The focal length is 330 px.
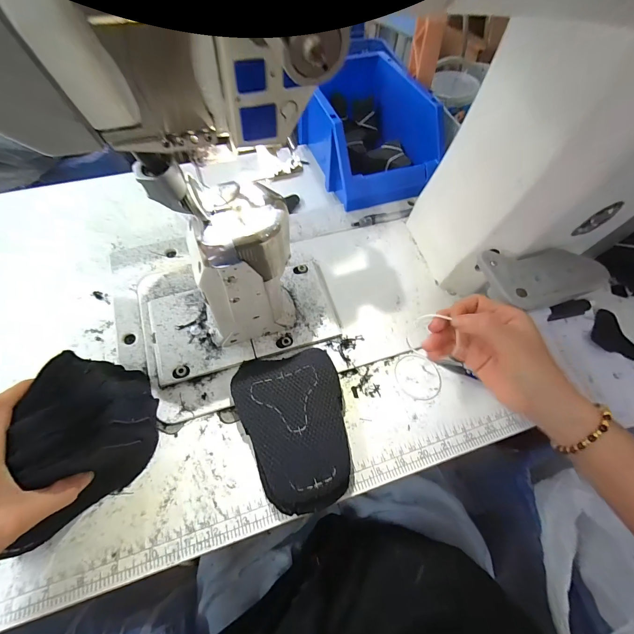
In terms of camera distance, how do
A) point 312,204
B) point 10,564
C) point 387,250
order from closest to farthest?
point 10,564, point 387,250, point 312,204

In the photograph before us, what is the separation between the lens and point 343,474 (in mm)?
300

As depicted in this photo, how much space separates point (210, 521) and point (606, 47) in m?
0.450

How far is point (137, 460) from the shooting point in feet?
1.016

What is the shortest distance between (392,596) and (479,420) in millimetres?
189

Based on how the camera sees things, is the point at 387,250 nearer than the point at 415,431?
No

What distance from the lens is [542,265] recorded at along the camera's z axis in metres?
0.328

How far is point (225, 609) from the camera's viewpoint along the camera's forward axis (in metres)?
0.403

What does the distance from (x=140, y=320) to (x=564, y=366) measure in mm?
484

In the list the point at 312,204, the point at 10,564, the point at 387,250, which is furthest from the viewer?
the point at 312,204

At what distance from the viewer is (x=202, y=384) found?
34.9cm

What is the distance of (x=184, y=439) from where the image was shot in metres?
0.326

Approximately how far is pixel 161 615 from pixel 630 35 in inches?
26.27

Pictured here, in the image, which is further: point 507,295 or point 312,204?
point 312,204

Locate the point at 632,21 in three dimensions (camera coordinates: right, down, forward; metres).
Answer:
(0.179, -0.167, 0.187)

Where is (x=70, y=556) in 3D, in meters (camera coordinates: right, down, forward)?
(-0.206, 0.200, 0.275)

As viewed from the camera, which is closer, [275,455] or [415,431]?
[275,455]

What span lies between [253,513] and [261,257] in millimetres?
228

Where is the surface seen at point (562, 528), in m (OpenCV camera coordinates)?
(0.293, 0.253, 0.393)

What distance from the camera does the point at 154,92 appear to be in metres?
0.123

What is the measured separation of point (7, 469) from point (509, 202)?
1.470ft

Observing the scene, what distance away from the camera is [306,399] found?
327mm

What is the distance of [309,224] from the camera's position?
0.450 meters
